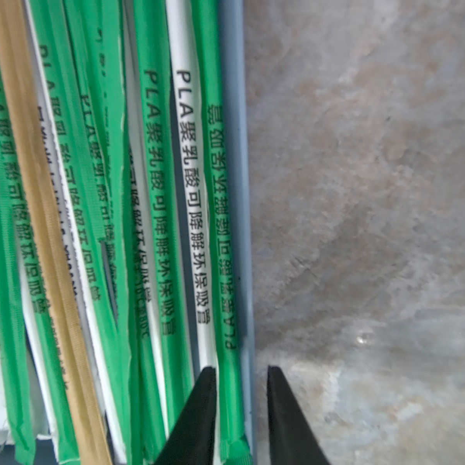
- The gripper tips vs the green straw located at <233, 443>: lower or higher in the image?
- The gripper tips are higher in the image.
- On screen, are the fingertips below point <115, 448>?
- No.
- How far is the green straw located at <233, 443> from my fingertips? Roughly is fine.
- Distance is 0.04 metres.
